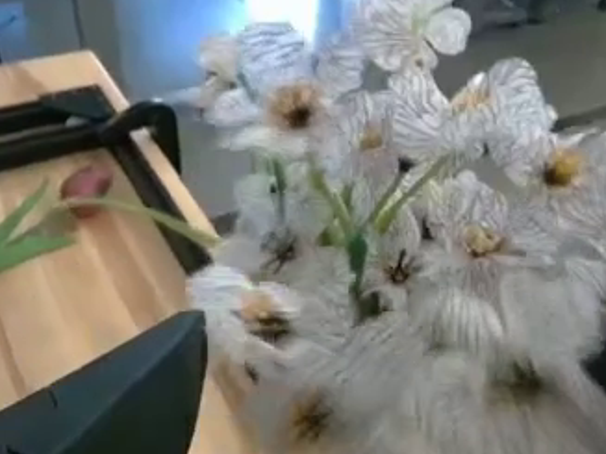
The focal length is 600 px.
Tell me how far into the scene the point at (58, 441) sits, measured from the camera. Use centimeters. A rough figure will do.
roughly 6cm
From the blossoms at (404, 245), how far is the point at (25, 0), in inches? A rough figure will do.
roughly 107in
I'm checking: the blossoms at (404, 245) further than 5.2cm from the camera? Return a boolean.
true
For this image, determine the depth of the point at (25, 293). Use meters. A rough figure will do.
roughly 0.47m
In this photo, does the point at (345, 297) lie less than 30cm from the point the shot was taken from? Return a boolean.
true
